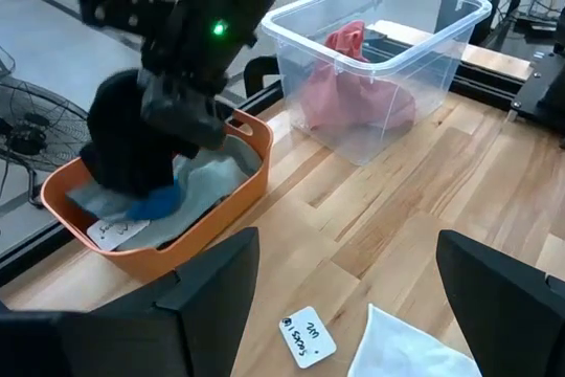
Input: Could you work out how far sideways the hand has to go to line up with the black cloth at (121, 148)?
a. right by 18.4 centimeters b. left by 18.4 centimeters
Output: b
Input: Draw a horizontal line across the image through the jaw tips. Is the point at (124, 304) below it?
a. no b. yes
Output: b
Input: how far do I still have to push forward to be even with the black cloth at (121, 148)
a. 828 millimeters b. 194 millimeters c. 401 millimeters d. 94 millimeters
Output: b
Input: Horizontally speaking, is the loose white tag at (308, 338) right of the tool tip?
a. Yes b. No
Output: b
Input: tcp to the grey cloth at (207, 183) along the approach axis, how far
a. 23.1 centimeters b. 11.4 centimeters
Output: a
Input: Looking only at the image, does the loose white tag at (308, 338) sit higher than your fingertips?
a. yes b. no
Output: b
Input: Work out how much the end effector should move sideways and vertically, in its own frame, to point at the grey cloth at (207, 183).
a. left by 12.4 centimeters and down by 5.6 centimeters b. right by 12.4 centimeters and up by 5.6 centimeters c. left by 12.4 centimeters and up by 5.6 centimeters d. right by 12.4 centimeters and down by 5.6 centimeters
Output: a
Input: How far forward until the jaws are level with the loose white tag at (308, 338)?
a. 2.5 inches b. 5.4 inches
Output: b
